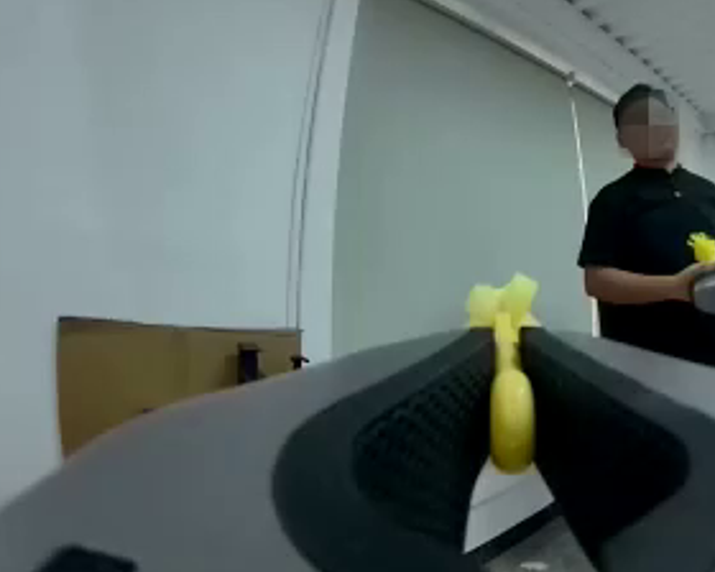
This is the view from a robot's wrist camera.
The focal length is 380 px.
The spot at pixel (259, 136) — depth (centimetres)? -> Roughly 117 centimeters from the viewpoint.
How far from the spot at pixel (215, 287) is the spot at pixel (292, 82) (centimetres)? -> My estimate is 68 centimeters.
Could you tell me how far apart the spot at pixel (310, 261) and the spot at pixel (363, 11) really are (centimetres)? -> Best guess: 119 centimeters.
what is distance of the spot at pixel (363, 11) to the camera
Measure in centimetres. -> It's roughly 150 centimeters from the lens.
